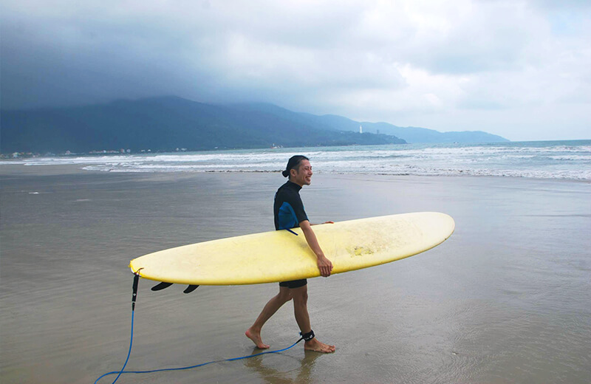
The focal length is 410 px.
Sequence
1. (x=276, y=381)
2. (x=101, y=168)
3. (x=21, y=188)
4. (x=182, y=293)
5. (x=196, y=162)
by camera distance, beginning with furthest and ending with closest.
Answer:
(x=196, y=162) → (x=101, y=168) → (x=21, y=188) → (x=182, y=293) → (x=276, y=381)

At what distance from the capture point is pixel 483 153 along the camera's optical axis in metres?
33.2

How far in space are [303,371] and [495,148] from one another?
42077 millimetres

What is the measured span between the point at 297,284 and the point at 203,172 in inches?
762

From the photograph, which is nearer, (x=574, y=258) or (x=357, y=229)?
(x=357, y=229)

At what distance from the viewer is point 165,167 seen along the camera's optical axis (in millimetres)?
27500

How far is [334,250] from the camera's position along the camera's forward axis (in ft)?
9.76

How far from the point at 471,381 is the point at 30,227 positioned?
23.5 ft

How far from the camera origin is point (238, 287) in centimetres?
386

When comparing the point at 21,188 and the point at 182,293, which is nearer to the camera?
the point at 182,293

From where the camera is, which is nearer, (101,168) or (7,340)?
(7,340)

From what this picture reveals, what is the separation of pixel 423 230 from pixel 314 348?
4.96 feet

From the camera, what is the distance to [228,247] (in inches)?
117

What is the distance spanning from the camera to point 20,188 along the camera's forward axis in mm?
14281

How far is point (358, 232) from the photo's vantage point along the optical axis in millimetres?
3219

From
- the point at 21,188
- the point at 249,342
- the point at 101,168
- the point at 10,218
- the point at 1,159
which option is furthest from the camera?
the point at 1,159

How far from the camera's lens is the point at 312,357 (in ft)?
8.52

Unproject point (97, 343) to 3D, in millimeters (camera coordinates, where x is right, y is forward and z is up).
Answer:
(-1366, 2809, -1049)

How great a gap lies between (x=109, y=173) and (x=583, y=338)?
73.2 feet

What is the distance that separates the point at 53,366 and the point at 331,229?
2.07 metres

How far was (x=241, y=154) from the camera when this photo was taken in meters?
52.9

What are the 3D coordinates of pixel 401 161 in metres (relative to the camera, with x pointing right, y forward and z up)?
(6.93, 26.56, 2.00)

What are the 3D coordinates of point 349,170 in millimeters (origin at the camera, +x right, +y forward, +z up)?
(2650, 20109, 1078)
